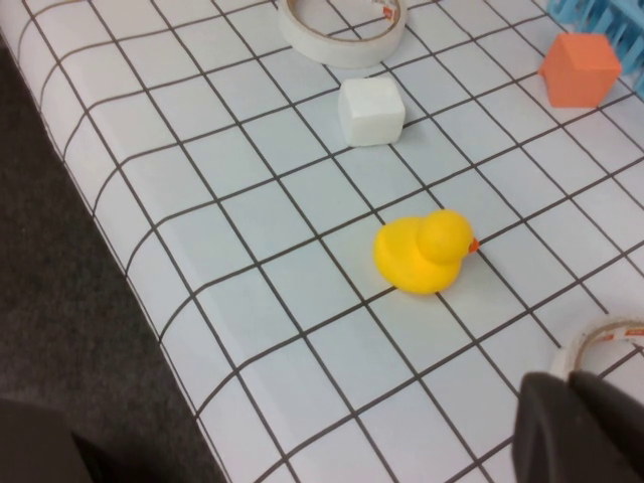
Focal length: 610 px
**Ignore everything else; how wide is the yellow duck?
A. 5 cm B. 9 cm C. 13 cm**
A

